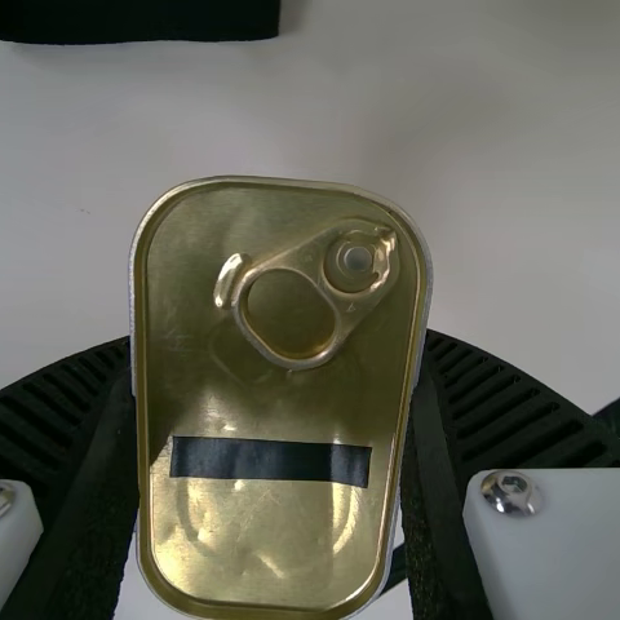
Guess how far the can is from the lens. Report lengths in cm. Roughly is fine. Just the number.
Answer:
9
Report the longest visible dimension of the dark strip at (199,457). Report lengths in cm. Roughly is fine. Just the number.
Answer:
4
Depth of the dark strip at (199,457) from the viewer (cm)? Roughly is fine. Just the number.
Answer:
10
